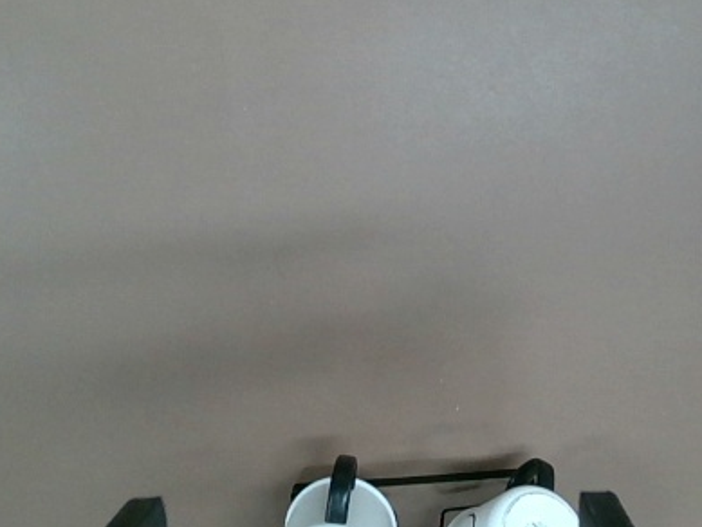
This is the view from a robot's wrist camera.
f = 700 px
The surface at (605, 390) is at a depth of 24.7 in.
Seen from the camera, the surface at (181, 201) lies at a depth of 24.7 in.
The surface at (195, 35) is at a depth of 23.6 in.
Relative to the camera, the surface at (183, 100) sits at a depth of 24.0 in.
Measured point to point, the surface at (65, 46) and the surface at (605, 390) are 22.2 in apart.
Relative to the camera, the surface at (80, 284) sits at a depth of 25.6 in.
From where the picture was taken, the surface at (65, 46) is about 24.0 in away.
